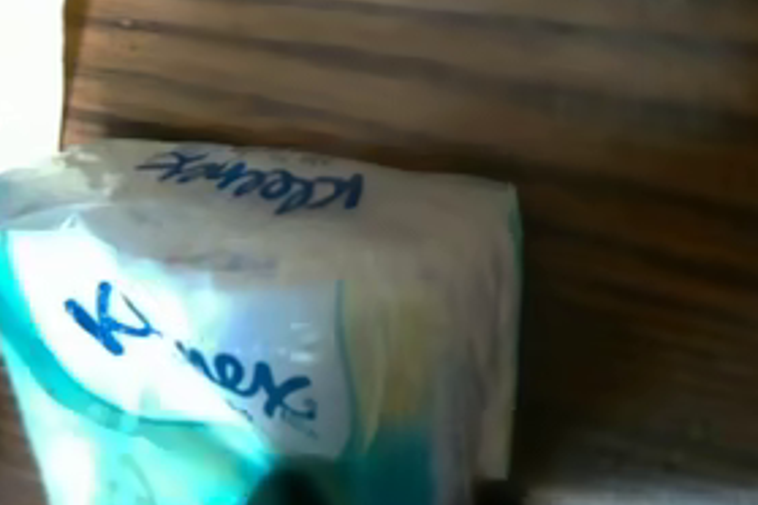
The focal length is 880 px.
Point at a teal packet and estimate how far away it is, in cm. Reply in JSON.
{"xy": [248, 300], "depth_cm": 7.6}
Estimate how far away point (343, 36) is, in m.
0.088
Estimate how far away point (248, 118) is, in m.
0.097
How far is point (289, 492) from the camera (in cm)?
8.1
